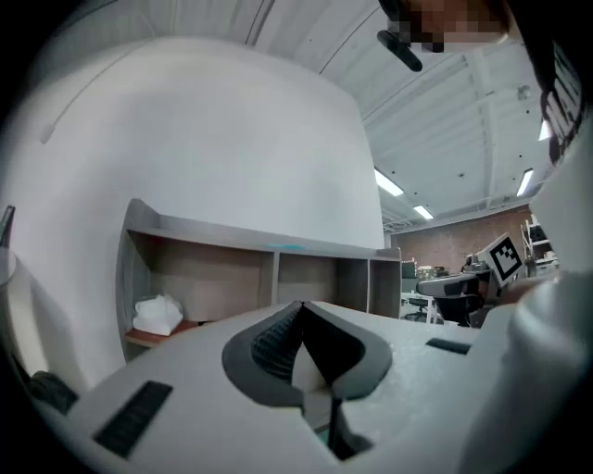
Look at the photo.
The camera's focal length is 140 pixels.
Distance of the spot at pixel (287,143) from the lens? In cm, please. 49.6
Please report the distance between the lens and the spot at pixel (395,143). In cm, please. 148.8
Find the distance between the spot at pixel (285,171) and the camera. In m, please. 0.472
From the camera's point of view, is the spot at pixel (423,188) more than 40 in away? Yes
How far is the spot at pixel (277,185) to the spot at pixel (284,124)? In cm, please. 31.7
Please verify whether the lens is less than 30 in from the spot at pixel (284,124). Yes
